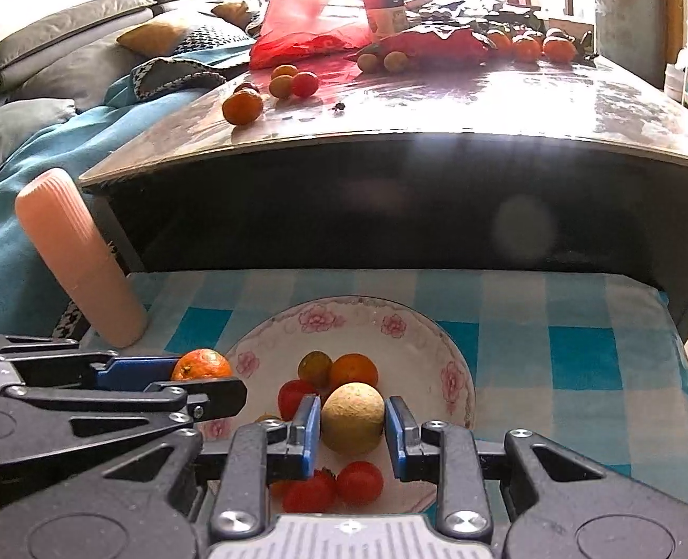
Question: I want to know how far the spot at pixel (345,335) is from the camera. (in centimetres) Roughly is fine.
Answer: 29 cm.

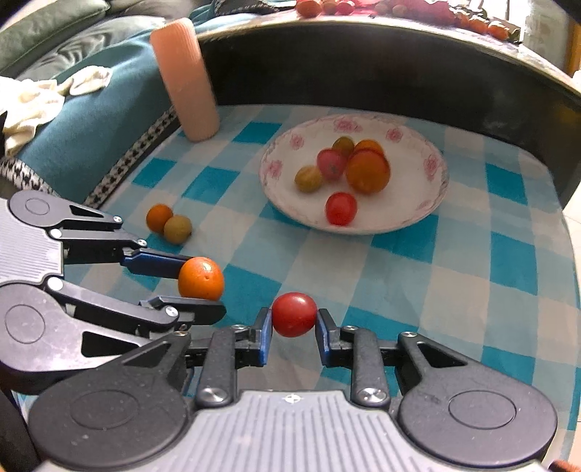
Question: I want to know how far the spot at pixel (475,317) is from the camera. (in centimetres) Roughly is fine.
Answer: 17 cm.

